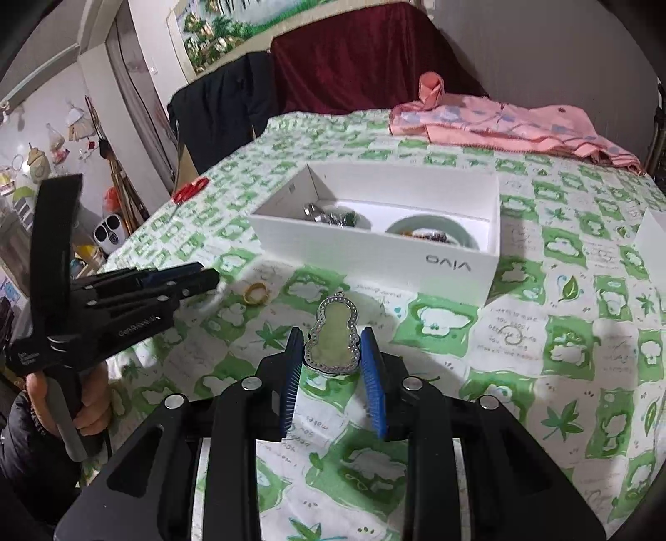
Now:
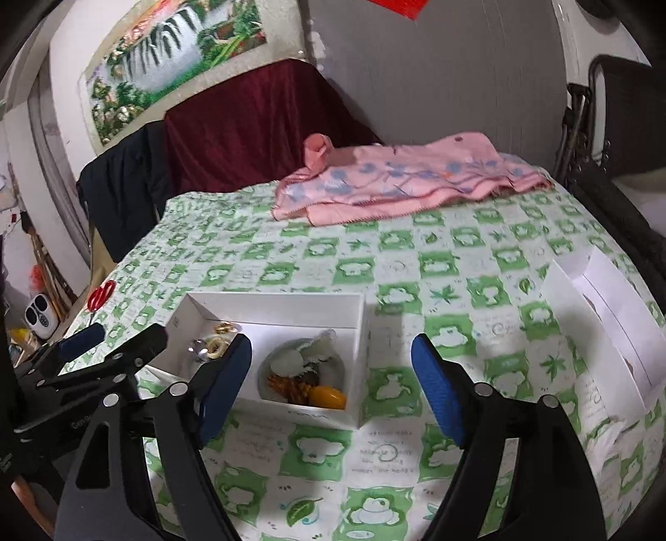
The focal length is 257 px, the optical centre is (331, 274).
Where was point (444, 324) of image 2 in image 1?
[559, 235]
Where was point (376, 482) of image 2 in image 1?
[501, 365]
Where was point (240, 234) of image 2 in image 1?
[355, 143]
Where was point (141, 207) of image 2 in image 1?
[238, 128]
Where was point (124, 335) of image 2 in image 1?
[216, 215]
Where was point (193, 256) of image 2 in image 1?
[302, 156]
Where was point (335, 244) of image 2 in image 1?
[454, 158]
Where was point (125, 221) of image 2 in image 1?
[218, 139]
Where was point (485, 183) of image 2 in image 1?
[587, 145]
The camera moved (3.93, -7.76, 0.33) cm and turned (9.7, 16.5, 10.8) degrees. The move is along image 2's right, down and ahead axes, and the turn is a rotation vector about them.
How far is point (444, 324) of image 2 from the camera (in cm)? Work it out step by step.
Same point in image 1: (559, 235)
Lens distortion: too large to triangulate
Depth: about 20.5 cm
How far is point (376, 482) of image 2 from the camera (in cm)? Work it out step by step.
Same point in image 1: (501, 365)
Lens distortion: too large to triangulate
Depth: about 12.1 cm
